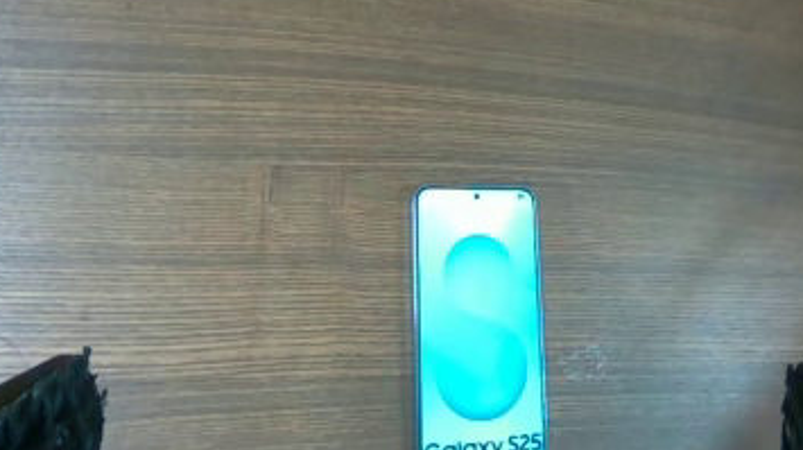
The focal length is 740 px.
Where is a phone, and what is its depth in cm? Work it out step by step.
Location: (482, 421)
Endpoints: (415, 333), (542, 329)
Apparent span = sqrt((542 - 415)**2 + (333 - 329)**2) = 127 px
Physical span ~ 6.9 cm
Distance from the camera = focal length * physical span / apparent span = 740 * 6.9 / 127 = 40.2 cm
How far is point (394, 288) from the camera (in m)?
0.38
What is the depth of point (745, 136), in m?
0.48
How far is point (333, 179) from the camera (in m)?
0.38
